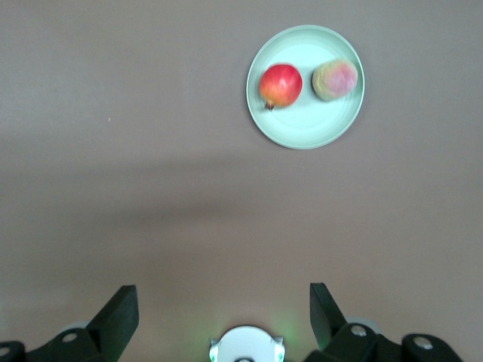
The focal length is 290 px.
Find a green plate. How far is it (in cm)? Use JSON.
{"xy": [312, 122], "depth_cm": 59.0}
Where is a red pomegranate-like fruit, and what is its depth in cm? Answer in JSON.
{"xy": [281, 83], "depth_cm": 50.0}
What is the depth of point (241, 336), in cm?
69.1
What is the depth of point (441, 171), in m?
0.61
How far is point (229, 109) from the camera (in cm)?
59.4
